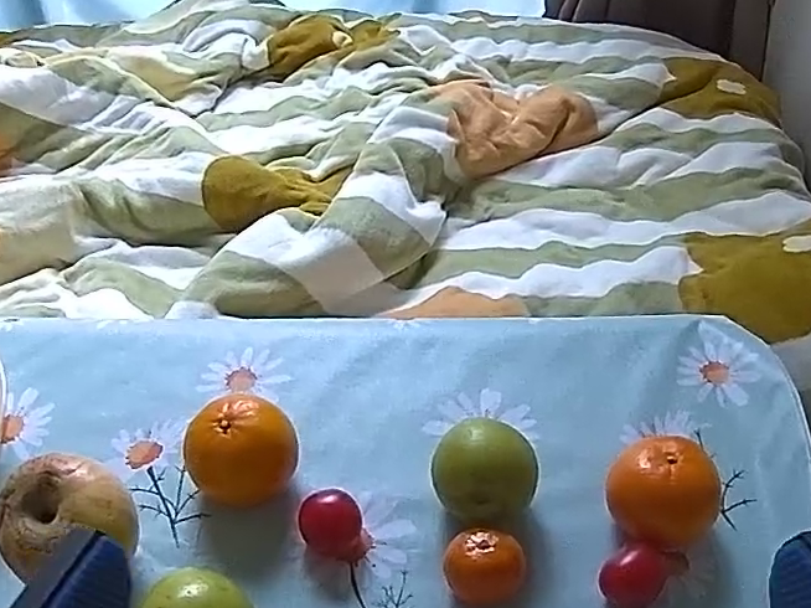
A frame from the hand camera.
If this photo were rotated 180 degrees, would the wrinkled brown apple seen at (x=60, y=493) end up left of centre?
=> No.
Wiping the photo from its left edge toward its right edge, which gets reached sooner, the green apple seen at (x=480, y=470) or the wrinkled brown apple seen at (x=60, y=493)?
=> The wrinkled brown apple.
